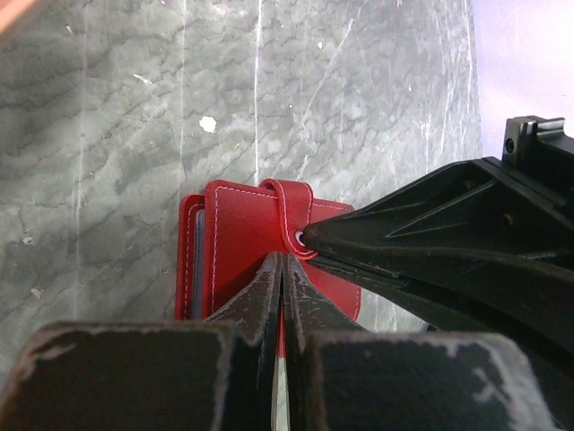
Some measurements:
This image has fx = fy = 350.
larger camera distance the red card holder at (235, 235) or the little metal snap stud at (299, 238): the little metal snap stud
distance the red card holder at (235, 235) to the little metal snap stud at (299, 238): 4cm
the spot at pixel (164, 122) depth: 13cm
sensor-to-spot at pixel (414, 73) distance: 31cm
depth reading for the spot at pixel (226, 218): 13cm
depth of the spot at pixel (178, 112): 13cm
